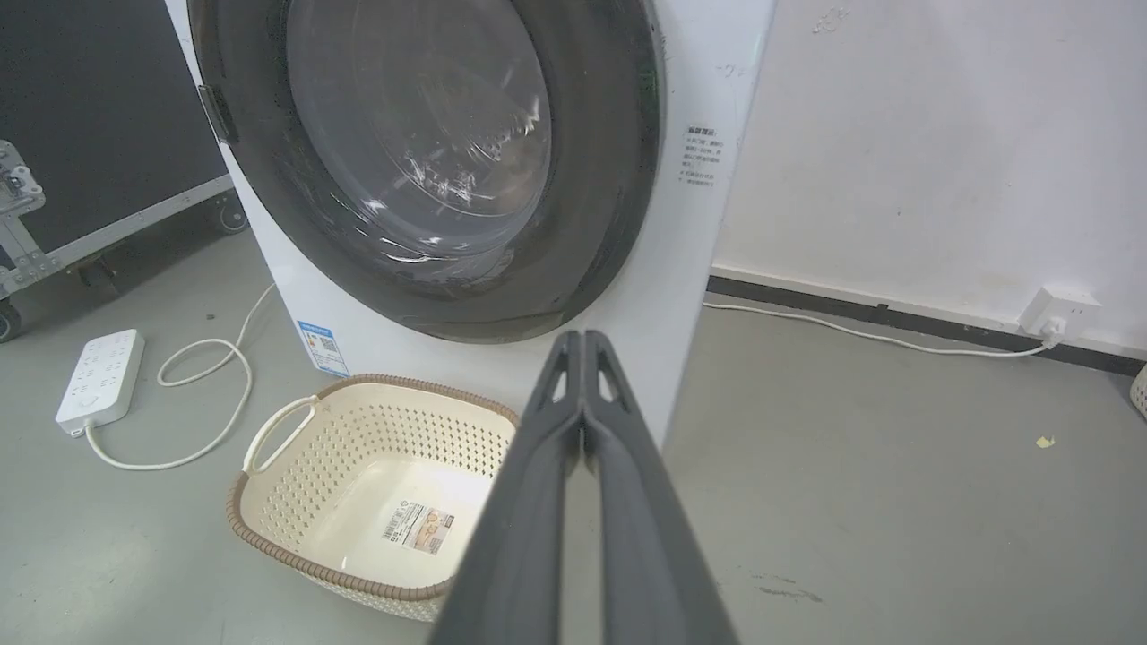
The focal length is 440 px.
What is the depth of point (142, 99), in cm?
92.3
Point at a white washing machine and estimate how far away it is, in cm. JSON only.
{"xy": [479, 146], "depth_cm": 46.1}
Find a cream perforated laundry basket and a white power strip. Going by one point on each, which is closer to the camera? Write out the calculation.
Cream perforated laundry basket: pixel (360, 500), depth: about 61.4 cm
White power strip: pixel (101, 386), depth: about 74.1 cm
Compare the depths: 61.4 < 74.1
Closer to the camera: cream perforated laundry basket
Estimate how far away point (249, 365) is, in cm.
82.9
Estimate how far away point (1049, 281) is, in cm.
80.2
